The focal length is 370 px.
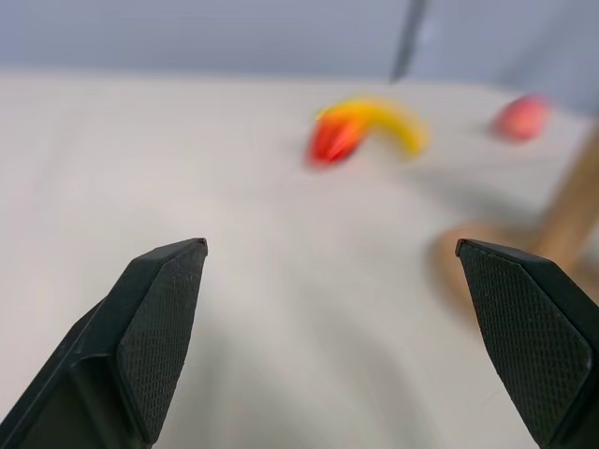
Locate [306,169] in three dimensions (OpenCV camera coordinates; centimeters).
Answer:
(0.7, -5.7, 37.2)

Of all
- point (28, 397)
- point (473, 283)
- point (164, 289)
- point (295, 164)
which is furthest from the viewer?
point (295, 164)

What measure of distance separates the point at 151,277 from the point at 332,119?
330 millimetres

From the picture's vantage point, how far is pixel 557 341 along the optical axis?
6.3cm

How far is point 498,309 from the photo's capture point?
8.2 centimetres

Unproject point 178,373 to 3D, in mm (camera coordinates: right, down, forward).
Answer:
(-26, 32, 79)

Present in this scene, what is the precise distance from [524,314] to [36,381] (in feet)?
0.28

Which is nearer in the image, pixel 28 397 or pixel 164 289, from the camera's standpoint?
pixel 28 397

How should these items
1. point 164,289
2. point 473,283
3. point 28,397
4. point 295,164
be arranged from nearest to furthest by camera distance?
point 28,397
point 164,289
point 473,283
point 295,164

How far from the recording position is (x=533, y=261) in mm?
76

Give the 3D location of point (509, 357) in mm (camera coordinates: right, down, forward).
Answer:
(44, 28, 77)

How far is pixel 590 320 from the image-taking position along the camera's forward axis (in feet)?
0.20

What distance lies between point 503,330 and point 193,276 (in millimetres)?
72

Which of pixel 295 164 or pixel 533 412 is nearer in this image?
pixel 533 412

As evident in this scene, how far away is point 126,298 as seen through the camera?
6.5 centimetres

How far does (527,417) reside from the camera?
0.07 metres

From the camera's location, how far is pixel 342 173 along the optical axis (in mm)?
371

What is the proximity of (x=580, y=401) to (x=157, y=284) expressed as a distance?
0.247 ft

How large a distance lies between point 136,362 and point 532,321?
73 millimetres

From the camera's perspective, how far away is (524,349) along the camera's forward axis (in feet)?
0.24

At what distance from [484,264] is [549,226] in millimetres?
163

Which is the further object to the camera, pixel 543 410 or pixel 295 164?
pixel 295 164

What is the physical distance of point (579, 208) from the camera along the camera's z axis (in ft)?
0.67
